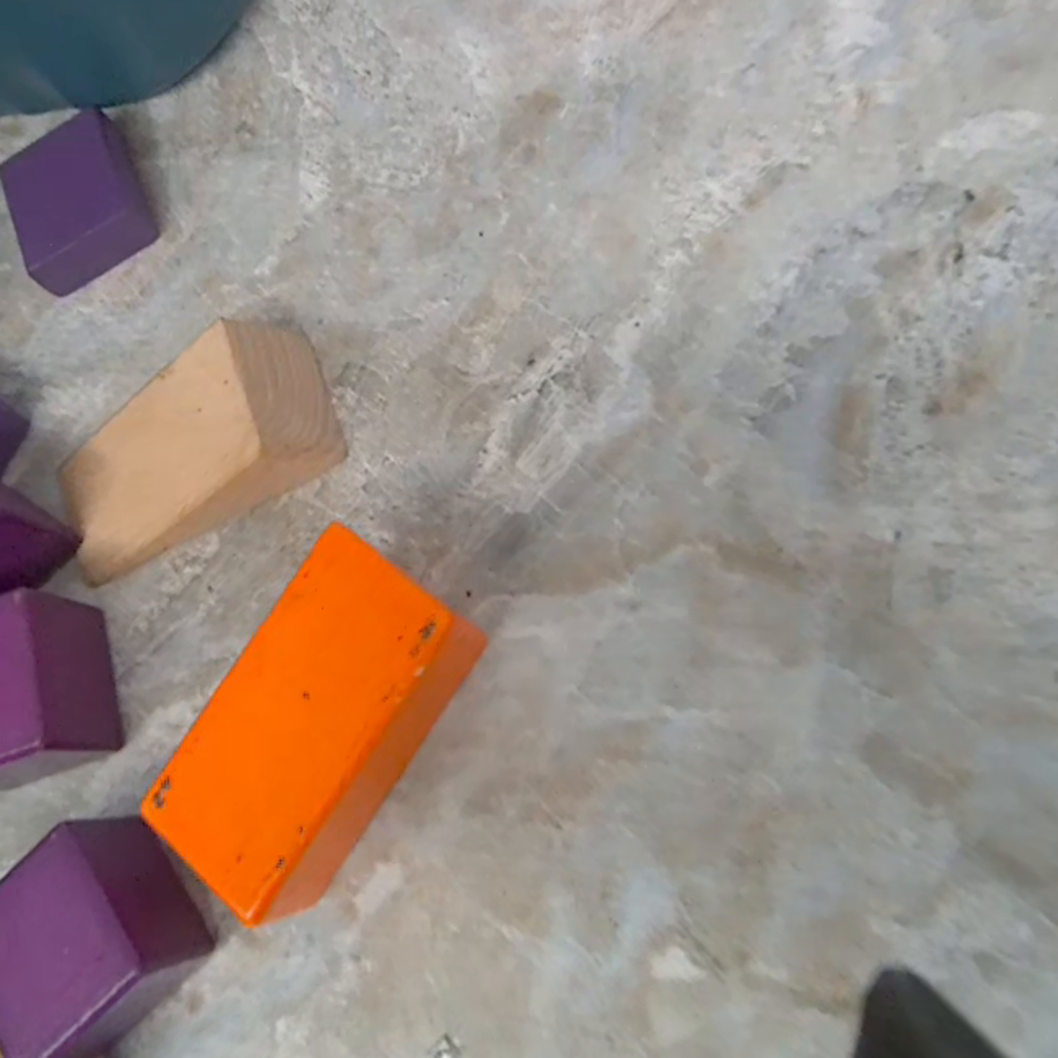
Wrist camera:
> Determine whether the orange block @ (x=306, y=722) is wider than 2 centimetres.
Yes.
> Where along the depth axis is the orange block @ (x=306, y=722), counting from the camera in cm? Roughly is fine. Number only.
21
